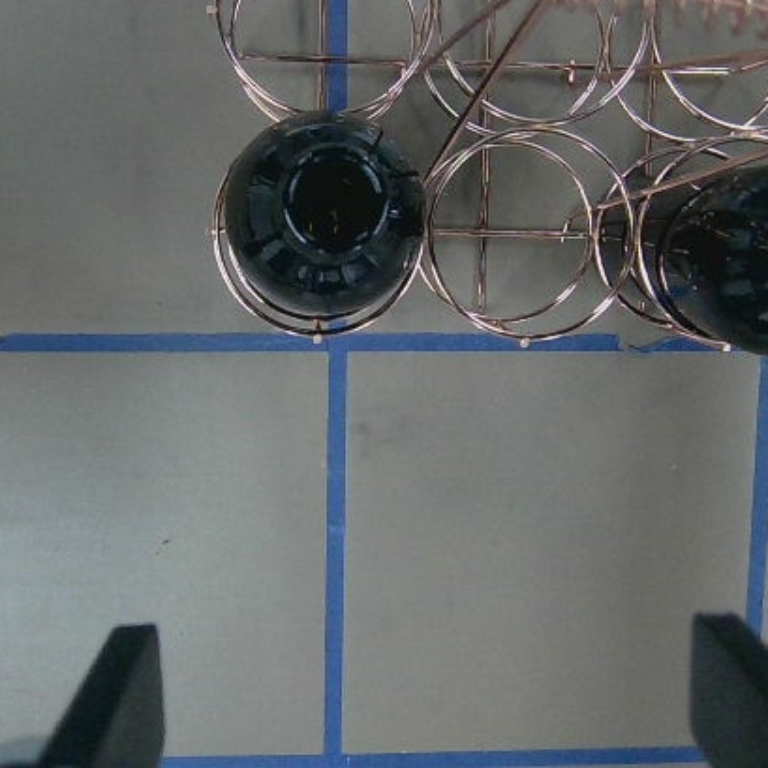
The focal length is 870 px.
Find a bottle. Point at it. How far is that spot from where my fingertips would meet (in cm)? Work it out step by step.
Where the fingertips would meet: at (419, 631), depth ~ 16.0 cm
Bottle: at (323, 196), depth ~ 28.7 cm
Ahead = object depth - fingertip depth = 28.7 - 16.0 = 12.7 cm
Right of the fingertips ~ -2.2 cm
Down from the fingertips ~ -9.7 cm
Total distance = sqrt(ahead**2 + right**2 + down**2) = sqrt(12.7**2 + (-2.2)**2 + (-9.7)**2) = 16.1 cm
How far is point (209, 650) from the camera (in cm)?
48.3
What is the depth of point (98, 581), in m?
0.477
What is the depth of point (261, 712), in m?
0.488
